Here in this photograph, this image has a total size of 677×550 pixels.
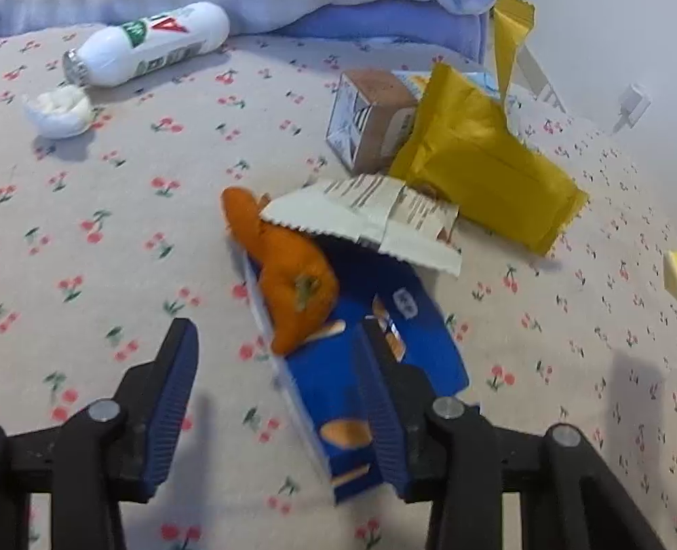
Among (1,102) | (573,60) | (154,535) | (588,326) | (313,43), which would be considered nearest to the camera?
(154,535)

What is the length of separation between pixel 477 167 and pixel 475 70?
179mm

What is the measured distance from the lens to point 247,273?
174 millimetres

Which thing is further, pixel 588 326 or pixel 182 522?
pixel 588 326

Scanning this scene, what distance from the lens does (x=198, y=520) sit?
121mm

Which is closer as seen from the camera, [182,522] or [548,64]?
[182,522]

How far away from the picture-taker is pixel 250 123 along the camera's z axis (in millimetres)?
230

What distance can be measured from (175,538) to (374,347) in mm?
95

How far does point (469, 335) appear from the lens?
0.20 meters

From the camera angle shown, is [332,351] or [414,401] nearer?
[414,401]

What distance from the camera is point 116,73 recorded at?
19.6 centimetres

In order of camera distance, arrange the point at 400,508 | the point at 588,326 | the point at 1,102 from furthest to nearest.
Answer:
the point at 588,326, the point at 1,102, the point at 400,508

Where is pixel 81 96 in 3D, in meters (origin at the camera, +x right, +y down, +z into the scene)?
(-0.138, -0.095, 0.179)

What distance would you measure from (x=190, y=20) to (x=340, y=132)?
0.12 meters

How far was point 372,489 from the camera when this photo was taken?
147 mm

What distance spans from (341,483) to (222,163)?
163 mm

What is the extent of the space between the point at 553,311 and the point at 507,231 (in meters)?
0.06

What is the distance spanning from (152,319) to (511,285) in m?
0.19

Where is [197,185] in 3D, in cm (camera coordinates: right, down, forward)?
(-6.9, -4.4, 19.4)

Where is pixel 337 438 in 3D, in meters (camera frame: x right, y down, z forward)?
(0.001, 0.056, 0.136)

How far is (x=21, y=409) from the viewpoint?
115 mm

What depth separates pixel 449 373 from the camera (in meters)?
0.16

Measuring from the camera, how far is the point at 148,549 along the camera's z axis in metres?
0.11
